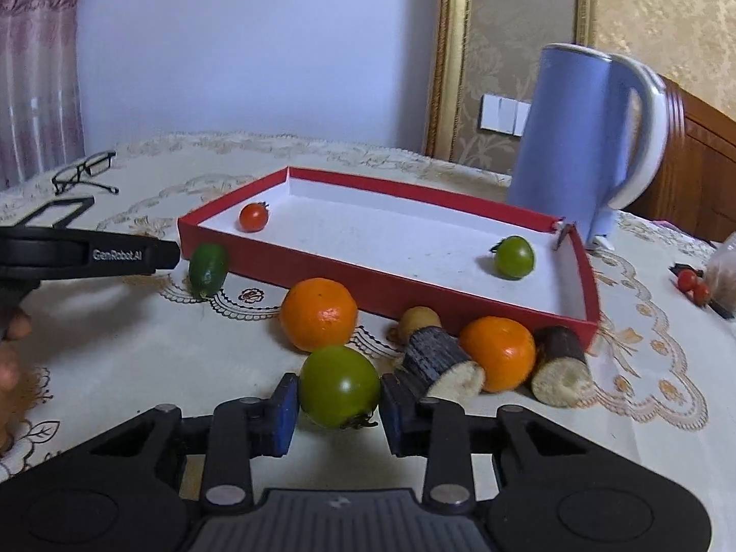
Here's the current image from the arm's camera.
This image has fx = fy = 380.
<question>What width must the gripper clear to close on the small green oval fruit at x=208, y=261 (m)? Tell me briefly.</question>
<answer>Something like 0.028 metres.</answer>
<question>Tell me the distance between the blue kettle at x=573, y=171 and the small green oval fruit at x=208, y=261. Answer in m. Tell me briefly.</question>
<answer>Around 0.373 metres, point to point.</answer>
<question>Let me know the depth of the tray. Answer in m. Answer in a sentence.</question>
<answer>It's 0.333 metres away.</answer>
